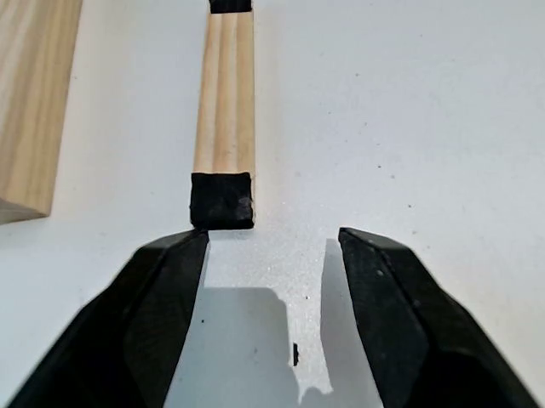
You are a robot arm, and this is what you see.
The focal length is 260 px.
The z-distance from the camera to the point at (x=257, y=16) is 15 cm.
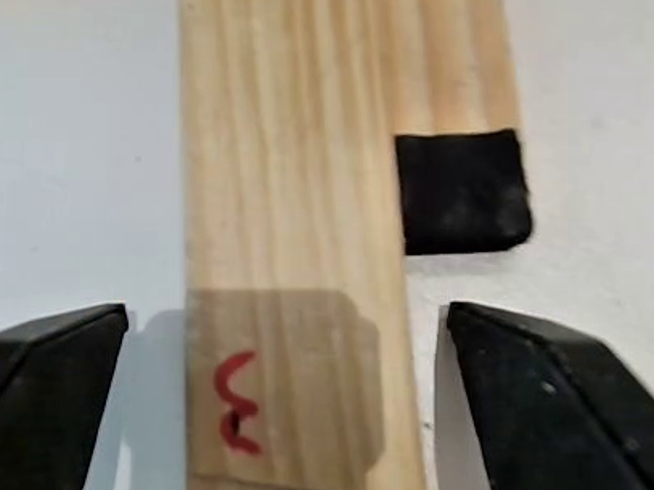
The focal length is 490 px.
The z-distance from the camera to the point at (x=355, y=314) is 9 cm.
